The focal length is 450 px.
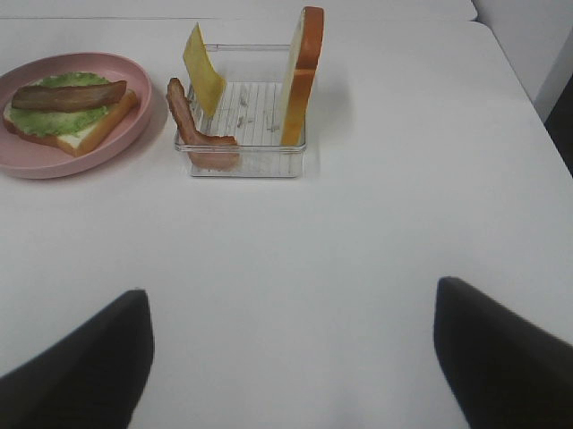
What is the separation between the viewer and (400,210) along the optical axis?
44.7 cm

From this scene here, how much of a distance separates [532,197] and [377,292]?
0.656 ft

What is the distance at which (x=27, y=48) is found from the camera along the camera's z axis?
642mm

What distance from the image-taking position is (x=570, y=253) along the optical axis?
1.351 feet

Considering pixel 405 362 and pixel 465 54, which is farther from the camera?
pixel 465 54

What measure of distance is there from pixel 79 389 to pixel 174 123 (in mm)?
482

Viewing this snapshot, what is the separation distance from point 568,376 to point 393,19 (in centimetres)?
69.6

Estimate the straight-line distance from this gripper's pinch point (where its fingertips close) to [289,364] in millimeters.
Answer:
248

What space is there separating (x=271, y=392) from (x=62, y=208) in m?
0.28

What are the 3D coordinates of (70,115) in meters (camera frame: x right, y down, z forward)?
(-0.241, -0.092, 0.502)

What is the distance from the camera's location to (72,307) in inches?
15.07

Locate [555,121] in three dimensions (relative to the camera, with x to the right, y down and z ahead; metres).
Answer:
(0.342, -0.097, 0.575)

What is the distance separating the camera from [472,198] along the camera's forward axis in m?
0.46

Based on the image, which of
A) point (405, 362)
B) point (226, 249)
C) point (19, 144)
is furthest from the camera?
point (19, 144)

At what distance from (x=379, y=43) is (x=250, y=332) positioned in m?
0.46

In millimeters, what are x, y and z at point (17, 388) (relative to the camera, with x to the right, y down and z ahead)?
(-44, 31, 74)

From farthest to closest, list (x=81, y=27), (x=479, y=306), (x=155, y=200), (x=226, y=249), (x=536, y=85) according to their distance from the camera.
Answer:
(x=81, y=27)
(x=536, y=85)
(x=155, y=200)
(x=226, y=249)
(x=479, y=306)

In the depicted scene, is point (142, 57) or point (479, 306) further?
point (142, 57)

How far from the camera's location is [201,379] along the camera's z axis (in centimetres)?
34.2

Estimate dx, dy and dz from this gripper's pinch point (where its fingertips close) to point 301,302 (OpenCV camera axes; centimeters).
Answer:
(1.2, 5.8, 26.2)

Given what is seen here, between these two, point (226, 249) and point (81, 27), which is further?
point (81, 27)

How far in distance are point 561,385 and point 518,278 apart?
365mm

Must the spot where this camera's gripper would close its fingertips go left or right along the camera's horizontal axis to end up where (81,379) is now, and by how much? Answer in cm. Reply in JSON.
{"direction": "left", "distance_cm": 3.7}

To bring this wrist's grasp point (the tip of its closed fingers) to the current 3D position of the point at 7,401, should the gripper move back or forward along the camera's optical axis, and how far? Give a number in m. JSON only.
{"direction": "back", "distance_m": 0.051}

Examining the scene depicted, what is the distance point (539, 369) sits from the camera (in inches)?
3.00

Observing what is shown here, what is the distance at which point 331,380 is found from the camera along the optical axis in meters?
0.34

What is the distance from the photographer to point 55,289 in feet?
1.29
